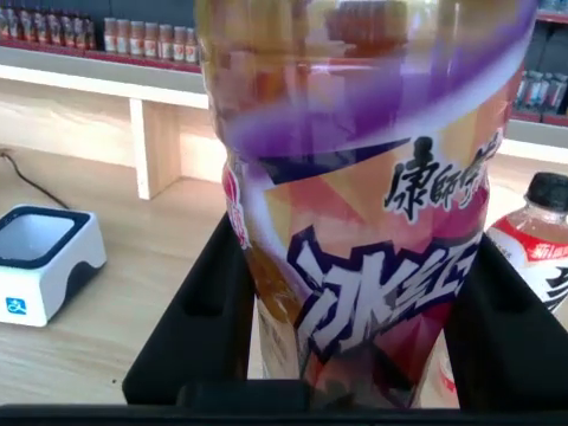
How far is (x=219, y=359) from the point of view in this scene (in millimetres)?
70

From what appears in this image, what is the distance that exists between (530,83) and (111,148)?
5.870ft

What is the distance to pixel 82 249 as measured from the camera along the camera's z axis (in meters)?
0.413

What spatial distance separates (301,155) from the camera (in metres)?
0.064

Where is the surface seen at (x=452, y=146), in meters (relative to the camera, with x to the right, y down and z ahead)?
(0.029, -0.011, 0.063)

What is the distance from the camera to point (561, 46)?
5.244 feet

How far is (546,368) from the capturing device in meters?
0.064

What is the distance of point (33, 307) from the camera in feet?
1.193

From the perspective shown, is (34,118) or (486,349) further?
(34,118)

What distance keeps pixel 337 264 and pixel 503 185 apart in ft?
1.814

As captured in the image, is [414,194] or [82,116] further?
[82,116]

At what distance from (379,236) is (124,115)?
2.228 feet

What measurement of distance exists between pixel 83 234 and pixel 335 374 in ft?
1.278

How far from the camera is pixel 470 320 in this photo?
0.267 ft

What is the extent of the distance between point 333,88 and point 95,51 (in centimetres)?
226.6

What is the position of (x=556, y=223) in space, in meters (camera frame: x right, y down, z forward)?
(0.164, 0.006, 0.218)

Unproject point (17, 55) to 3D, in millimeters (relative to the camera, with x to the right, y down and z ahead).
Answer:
(-450, -268, 687)

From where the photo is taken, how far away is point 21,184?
0.633 metres

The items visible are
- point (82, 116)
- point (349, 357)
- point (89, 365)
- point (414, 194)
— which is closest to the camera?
point (414, 194)

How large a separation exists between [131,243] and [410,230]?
48.6 centimetres

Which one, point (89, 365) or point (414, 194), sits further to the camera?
point (89, 365)

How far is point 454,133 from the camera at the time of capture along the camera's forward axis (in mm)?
62

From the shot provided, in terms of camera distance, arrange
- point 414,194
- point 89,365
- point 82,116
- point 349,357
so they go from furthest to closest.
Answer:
point 82,116, point 89,365, point 349,357, point 414,194
